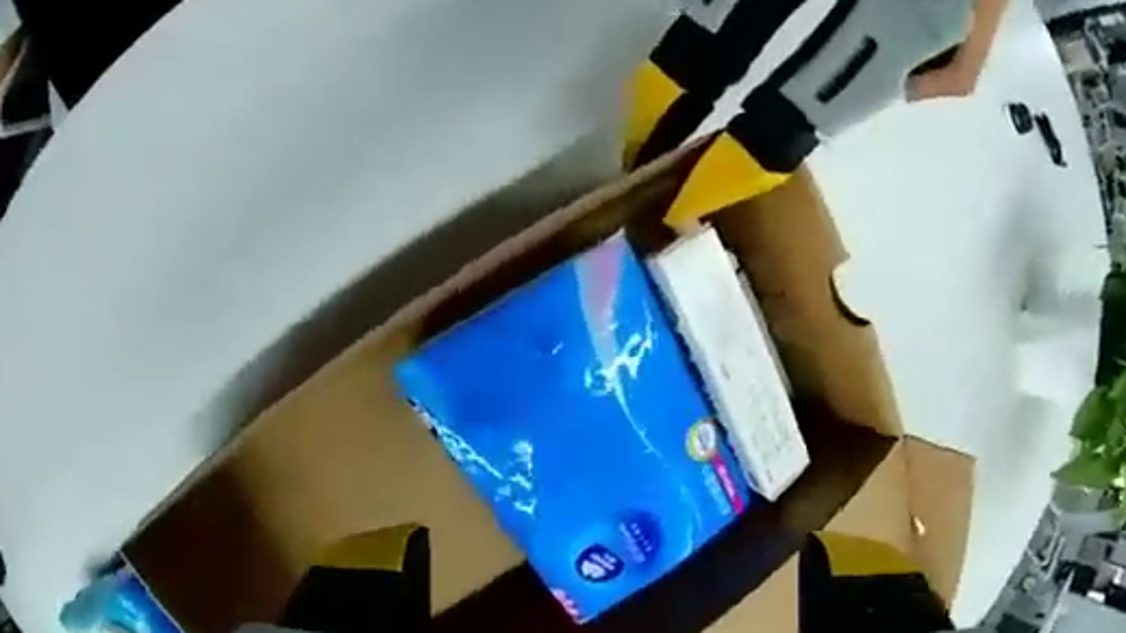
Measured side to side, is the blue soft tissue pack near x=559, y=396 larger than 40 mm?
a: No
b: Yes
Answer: b
